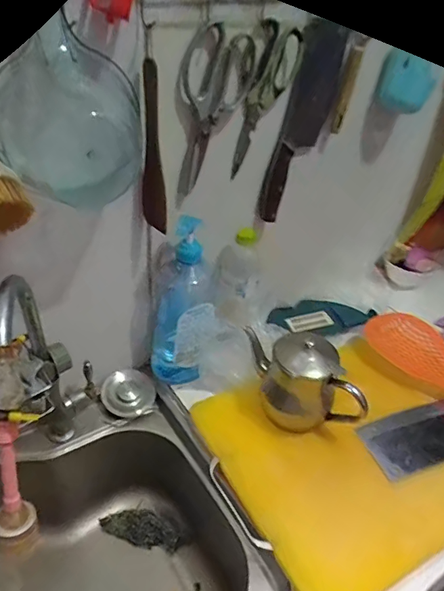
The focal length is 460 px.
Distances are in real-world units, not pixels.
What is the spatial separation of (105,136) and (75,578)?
0.632 metres

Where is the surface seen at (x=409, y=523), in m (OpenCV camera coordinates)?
(0.245, 0.298, 0.597)

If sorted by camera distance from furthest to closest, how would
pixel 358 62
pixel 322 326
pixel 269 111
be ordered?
1. pixel 322 326
2. pixel 358 62
3. pixel 269 111

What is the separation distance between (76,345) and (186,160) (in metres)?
0.347

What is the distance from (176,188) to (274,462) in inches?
15.77

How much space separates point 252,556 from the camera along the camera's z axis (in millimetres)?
560

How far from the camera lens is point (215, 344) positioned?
2.236 ft

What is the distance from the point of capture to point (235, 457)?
621mm

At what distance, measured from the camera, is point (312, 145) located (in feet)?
2.470

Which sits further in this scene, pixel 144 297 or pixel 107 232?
pixel 144 297

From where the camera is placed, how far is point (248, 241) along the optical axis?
0.708m

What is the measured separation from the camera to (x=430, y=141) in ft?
2.961

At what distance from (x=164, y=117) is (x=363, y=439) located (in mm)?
519

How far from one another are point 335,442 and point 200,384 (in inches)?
8.96

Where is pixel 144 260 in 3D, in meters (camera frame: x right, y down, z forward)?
(-0.113, -0.051, 0.667)

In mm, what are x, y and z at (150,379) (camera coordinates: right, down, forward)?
(-118, 139, 753)

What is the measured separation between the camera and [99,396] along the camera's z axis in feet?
2.348

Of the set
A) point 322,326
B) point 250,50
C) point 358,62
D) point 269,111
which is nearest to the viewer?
point 250,50

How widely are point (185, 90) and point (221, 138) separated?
84mm

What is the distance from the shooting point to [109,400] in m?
0.714

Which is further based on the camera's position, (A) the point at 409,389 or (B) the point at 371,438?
(A) the point at 409,389

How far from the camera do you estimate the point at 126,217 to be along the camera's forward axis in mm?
609

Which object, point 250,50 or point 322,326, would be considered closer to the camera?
point 250,50
